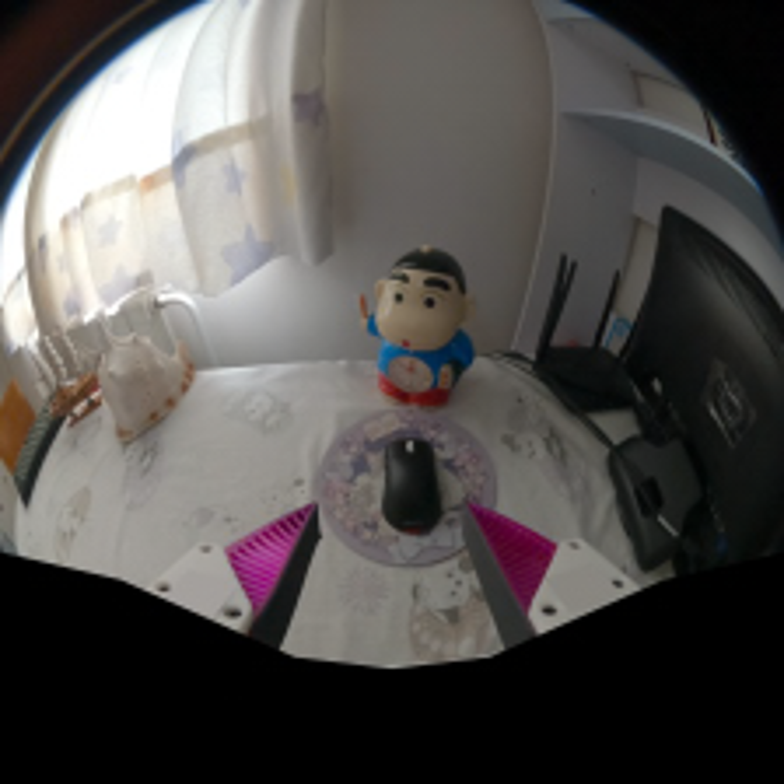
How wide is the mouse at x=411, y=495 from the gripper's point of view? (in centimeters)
About 5.6 cm.
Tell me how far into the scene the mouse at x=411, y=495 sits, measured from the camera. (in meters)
About 0.324 m.
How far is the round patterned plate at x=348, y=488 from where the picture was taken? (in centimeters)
About 36.4 cm.
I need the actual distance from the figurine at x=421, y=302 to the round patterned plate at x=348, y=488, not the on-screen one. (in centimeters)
About 23.8 cm.
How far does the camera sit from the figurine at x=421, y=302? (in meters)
About 0.335 m.
